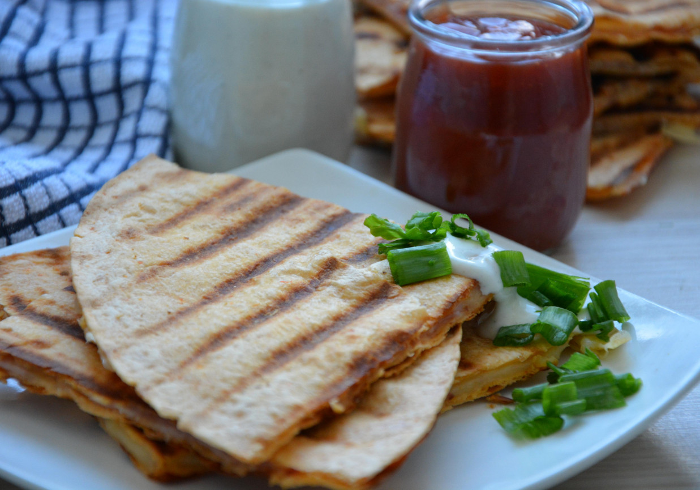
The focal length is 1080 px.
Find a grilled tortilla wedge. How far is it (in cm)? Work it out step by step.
Location: (247, 303)
Opposite edges: (73, 258), (437, 342)
Size in pixels = √((437 − 73)² + (342 − 258)²) = 374 px
Physical size ≈ 11.3 cm
Distance = focal length × physical size / size in pixels = 1080 × 11.3 / 374 = 32.6 cm
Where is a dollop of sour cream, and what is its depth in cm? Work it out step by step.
Location: (489, 284)
Opposite edges: (449, 233), (517, 323)
Size in pixels = √((517 − 449)² + (323 − 233)²) = 113 px
Physical size ≈ 3.6 cm
Distance = focal length × physical size / size in pixels = 1080 × 3.6 / 113 = 34.4 cm
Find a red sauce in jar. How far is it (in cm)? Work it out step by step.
Location: (497, 130)
Opposite edges: (440, 20), (558, 243)
Size in pixels = √((558 − 440)² + (243 − 20)²) = 252 px
Physical size ≈ 9.4 cm
Distance = focal length × physical size / size in pixels = 1080 × 9.4 / 252 = 40.3 cm
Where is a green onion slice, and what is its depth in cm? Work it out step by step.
Location: (528, 421)
Opposite edges: (493, 417), (563, 424)
Size in pixels = √((563 − 493)² + (424 − 417)²) = 70 px
Physical size ≈ 2.0 cm
Distance = focal length × physical size / size in pixels = 1080 × 2.0 / 70 = 30.9 cm
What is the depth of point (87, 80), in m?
0.482
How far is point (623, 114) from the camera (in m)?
0.510
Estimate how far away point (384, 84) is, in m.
0.490
